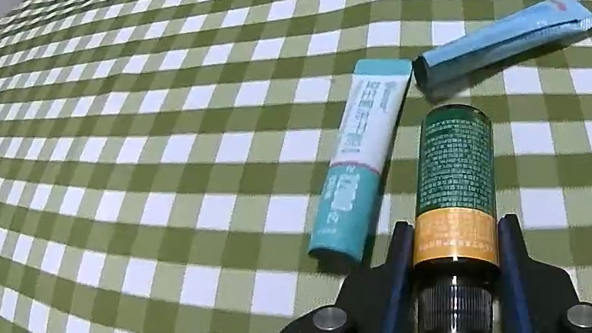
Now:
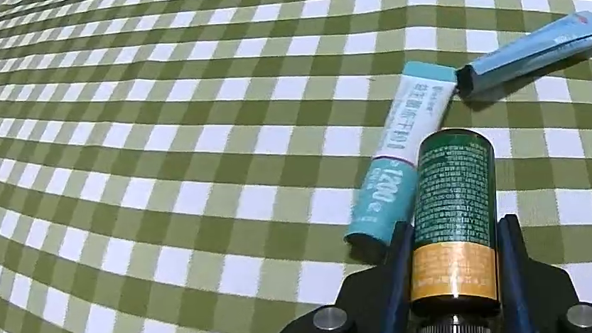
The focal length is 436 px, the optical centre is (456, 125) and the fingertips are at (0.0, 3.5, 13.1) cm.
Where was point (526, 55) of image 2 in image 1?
[489, 43]
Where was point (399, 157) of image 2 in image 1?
[355, 161]
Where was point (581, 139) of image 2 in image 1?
[552, 133]
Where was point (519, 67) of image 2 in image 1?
[482, 57]
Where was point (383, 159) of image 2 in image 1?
[338, 165]
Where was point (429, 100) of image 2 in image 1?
[382, 98]
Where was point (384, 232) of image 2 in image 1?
[347, 243]
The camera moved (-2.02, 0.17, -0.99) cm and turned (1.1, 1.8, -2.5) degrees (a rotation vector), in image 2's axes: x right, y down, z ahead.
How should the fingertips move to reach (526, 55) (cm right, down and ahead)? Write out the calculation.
Same point in image 1: (489, 43)
Lens distortion: small
Without the rotation = (489, 43) rotated by (-1.1, -1.8, 2.5) degrees = (479, 53)
Disparity in x = 479 - 526 = -47 px
Pixels from centre = 479 - 456 = 23 px
Depth = (focal length * move right - pixels from centre * move ahead) / disparity = (436 * (-2.02) - 23 * (-0.99)) / (-47) = (-880.72 - (-22.77)) / (-47) = -857.95 / (-47) = 18.3 cm
Right of the camera = (x - centre x) * depth / focal length = (526 - 456) * 18.3 / 436 = 2.9 cm
Down from the camera = (y - centre y) * depth / focal length = (55 - 125) * 18.3 / 436 = -2.9 cm
From the fingertips = (right, down, depth) - fingertips = (2.9, -2.9, 18.3) - (0.0, 3.5, 13.1) = (2.9, -6.4, 5.2) cm
Is that point where the fingertips would close? no
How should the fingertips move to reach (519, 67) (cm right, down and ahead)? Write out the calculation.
Same point in image 1: (482, 57)
Lens distortion: small
Without the rotation = (482, 57) rotated by (-1.1, -1.8, 2.5) degrees = (471, 67)
Disparity in x = 471 - 519 = -48 px
Pixels from centre = 471 - 456 = 15 px
Depth = (focal length * move right - pixels from centre * move ahead) / disparity = (436 * (-2.02) - 15 * (-0.99)) / (-48) = (-880.72 - (-14.85)) / (-48) = -865.87 / (-48) = 18.0 cm
Right of the camera = (x - centre x) * depth / focal length = (519 - 456) * 18.0 / 436 = 2.6 cm
Down from the camera = (y - centre y) * depth / focal length = (67 - 125) * 18.0 / 436 = -2.4 cm
From the fingertips = (right, down, depth) - fingertips = (2.6, -2.4, 18.0) - (0.0, 3.5, 13.1) = (2.6, -5.9, 4.9) cm
Is that point where the fingertips would close? no
